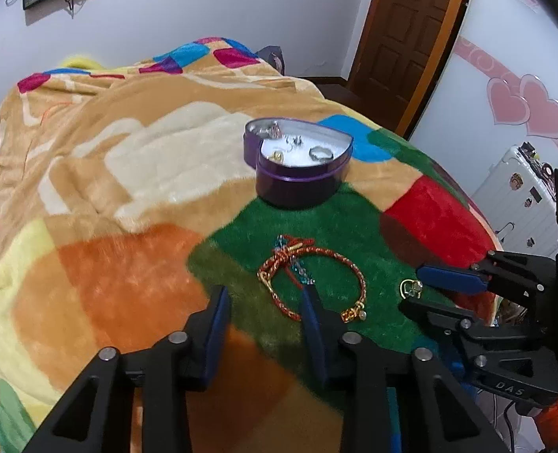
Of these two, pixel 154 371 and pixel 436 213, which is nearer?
pixel 154 371

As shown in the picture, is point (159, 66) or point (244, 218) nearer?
point (244, 218)

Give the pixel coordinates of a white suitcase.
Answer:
(518, 190)

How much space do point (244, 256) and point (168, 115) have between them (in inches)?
8.04

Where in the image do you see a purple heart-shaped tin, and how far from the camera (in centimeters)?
(299, 182), 16.7 centimeters

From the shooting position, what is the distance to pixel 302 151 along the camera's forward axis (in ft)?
0.698

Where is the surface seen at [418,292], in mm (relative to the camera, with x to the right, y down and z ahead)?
(102, 47, 150)

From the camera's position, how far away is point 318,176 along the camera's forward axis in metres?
0.170

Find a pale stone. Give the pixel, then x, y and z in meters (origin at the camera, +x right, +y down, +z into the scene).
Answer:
(409, 289), at (0.094, 0.044, 0.151)

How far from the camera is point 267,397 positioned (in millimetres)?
91

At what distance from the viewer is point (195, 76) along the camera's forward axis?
1.010 feet

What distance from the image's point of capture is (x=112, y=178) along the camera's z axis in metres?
0.180

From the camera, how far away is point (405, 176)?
228mm

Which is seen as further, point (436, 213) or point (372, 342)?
point (436, 213)

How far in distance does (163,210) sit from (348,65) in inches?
89.70

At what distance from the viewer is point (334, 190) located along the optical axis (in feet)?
0.641

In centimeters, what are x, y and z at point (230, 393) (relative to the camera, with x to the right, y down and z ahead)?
(-2.0, 7.4, 8.8)

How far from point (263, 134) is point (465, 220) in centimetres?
23.7

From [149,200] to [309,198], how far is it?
12.5cm

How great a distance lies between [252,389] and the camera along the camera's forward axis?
0.093 meters

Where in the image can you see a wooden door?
(403, 37)
